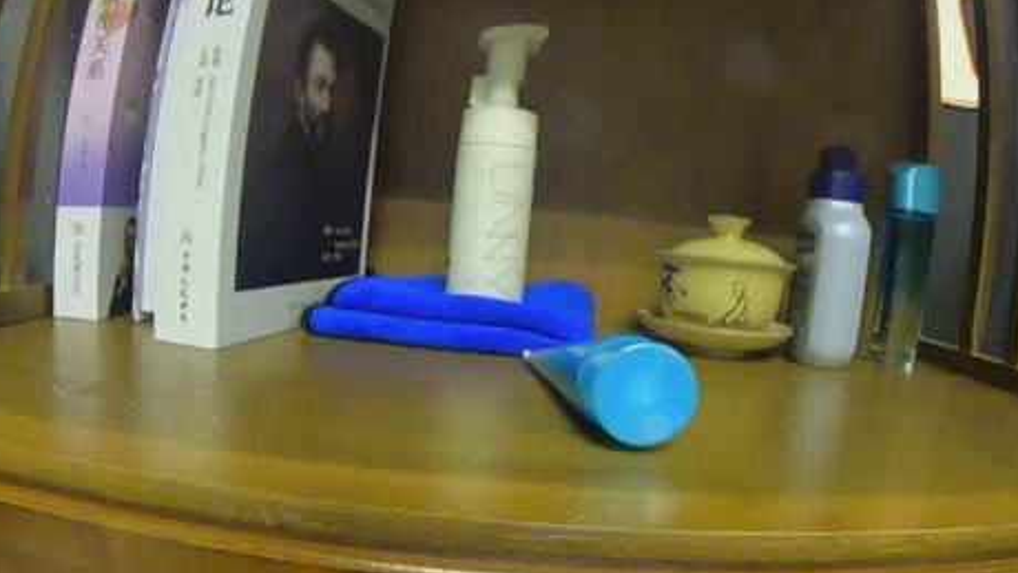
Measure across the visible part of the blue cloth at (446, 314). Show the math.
Actual size ≈ 13.6 cm
Endpoints: (311, 310), (592, 320)
Size in the image = √((592 − 311)² + (320 − 310)²) = 281 px
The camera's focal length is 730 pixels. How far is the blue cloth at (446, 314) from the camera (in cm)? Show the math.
Distance from the camera = focal length × actual size / size in the image = 730 × 13.6 / 281 = 35.3 cm
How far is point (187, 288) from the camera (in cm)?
28.0
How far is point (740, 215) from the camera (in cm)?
48.1
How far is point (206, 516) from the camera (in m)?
0.143
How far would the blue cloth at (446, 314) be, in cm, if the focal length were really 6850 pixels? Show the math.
Distance from the camera = focal length × actual size / size in the image = 6850 × 13.6 / 281 = 331.5 cm
